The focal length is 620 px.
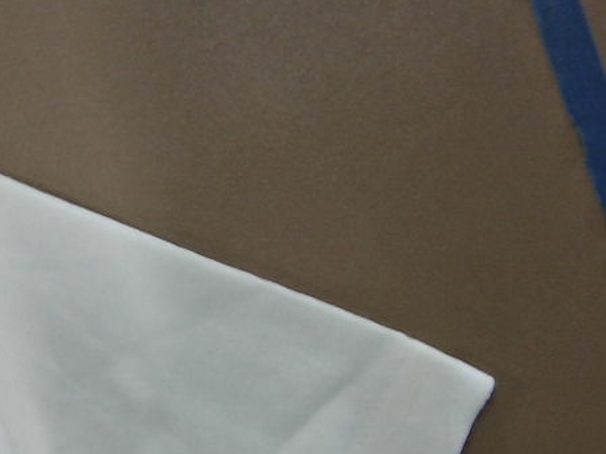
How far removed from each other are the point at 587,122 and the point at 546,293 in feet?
0.13

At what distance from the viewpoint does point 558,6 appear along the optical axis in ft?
0.46

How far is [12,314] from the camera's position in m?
0.16

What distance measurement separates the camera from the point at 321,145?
0.15 meters

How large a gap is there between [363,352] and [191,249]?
50 millimetres

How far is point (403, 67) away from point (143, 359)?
96mm

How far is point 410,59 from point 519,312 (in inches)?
2.52

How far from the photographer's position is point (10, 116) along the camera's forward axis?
0.16 meters

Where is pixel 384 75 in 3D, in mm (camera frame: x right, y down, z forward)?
(19, -35, 147)

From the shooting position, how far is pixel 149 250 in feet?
0.51

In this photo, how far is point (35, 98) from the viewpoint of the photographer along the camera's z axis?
160mm

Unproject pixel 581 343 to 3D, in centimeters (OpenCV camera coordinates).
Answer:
(6.4, 2.7, 14.2)

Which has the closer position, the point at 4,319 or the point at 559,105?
the point at 559,105

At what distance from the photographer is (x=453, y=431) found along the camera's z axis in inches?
5.75

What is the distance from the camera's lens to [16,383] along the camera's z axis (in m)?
0.16

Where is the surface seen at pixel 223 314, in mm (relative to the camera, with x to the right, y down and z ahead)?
(-20, 22, 154)

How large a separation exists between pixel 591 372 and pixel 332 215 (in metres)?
0.07

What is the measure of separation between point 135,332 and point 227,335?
0.02 metres

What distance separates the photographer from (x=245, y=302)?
0.15m
